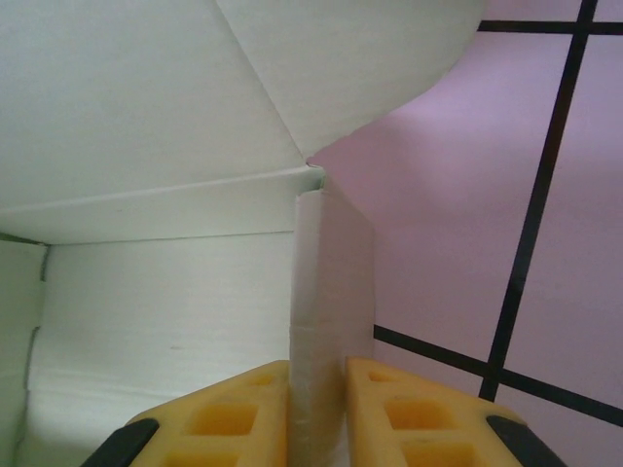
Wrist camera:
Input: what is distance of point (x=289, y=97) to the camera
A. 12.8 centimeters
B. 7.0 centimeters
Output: B
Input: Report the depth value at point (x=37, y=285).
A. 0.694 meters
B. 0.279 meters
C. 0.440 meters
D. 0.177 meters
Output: D
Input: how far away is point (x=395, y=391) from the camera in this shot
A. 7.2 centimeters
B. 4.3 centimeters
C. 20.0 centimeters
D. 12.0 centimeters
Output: A
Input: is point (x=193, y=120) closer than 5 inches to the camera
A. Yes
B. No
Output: A
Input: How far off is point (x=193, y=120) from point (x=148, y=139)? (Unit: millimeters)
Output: 15 millimeters.
